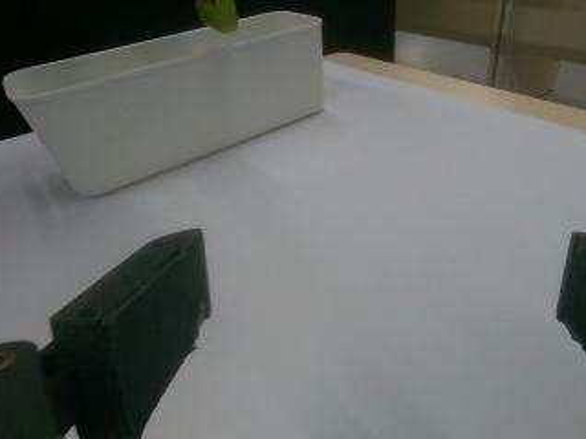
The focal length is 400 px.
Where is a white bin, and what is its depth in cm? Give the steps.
Position in the image: (134, 107)
Opposite edges: (38, 136), (320, 72)
Size in the image = sqrt((320 - 38)^2 + (136 - 72)^2) = 289 px
True size: about 25.6 cm
Distance = focal length * true size / size in the image = 400 * 25.6 / 289 = 35.4 cm
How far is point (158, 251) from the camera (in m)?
0.078
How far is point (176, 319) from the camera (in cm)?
7.6
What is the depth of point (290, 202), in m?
0.321
